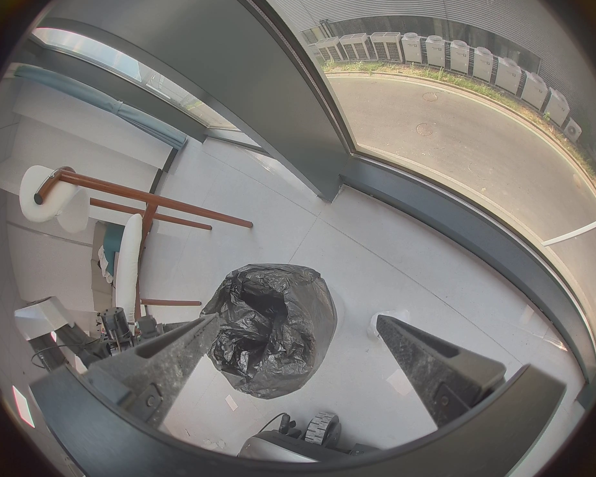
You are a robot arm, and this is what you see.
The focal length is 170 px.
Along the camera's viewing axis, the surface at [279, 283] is 25 centimetres out.
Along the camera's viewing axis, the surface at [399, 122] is 24 centimetres out.
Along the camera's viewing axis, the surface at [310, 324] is 22 centimetres out.
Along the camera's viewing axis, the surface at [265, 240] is 59 centimetres out.
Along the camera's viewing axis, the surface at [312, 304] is 24 centimetres out.
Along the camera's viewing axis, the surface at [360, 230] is 43 centimetres out.
